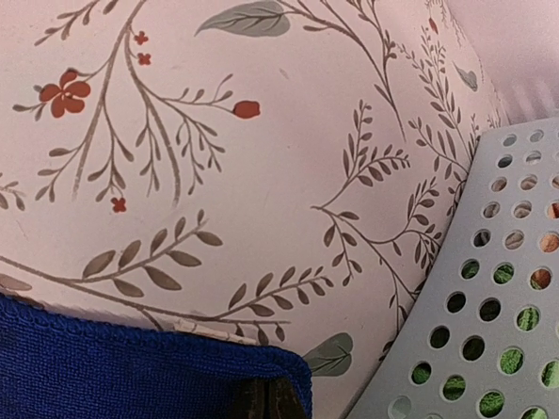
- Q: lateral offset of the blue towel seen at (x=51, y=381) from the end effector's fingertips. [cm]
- Just about 5.8cm to the left.
